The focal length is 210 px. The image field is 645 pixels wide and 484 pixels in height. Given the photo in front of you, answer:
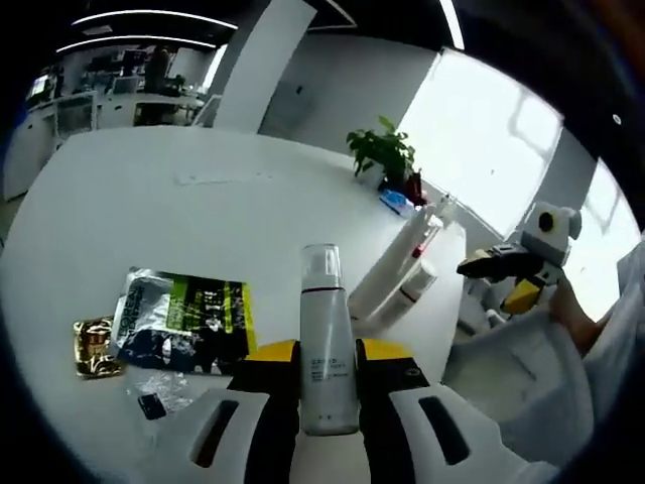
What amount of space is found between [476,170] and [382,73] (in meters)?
1.692

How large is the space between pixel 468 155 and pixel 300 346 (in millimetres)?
2557

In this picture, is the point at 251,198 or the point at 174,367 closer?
the point at 174,367

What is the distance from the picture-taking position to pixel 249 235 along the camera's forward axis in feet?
1.090

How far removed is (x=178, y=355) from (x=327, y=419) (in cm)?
15.4

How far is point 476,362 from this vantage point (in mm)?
239

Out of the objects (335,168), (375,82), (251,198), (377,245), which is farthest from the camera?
(375,82)

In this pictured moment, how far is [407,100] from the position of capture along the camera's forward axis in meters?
2.019

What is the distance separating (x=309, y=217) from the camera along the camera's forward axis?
47.5cm

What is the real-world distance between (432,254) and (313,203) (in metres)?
0.424

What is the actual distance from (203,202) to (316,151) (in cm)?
105.8

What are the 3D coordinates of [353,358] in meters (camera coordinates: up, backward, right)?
(-0.058, -0.095, 0.013)

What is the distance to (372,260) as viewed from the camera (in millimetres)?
438

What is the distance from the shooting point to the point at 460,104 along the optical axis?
170.5cm

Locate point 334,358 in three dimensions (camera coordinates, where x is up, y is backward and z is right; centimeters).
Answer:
(-5.5, -9.1, 0.3)

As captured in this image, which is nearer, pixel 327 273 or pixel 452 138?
pixel 327 273

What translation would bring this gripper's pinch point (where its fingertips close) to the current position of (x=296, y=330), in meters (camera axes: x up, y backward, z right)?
(-0.052, -0.109, -0.032)

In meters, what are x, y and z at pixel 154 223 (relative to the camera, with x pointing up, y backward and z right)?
(0.029, -0.248, -0.264)

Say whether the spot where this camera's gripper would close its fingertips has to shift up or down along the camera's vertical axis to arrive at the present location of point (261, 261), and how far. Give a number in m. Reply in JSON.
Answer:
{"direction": "up", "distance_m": 0.022}

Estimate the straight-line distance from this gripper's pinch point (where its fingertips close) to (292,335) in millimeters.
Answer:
120

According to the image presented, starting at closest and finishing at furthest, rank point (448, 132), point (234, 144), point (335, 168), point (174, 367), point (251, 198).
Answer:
1. point (174, 367)
2. point (251, 198)
3. point (234, 144)
4. point (335, 168)
5. point (448, 132)

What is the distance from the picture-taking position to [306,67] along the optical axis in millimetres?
2521

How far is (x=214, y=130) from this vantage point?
795mm

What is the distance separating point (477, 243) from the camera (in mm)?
1961

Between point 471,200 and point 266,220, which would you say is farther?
point 471,200

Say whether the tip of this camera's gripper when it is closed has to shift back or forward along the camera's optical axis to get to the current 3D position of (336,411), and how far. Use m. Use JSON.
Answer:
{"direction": "back", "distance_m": 0.049}

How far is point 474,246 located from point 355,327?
2358mm
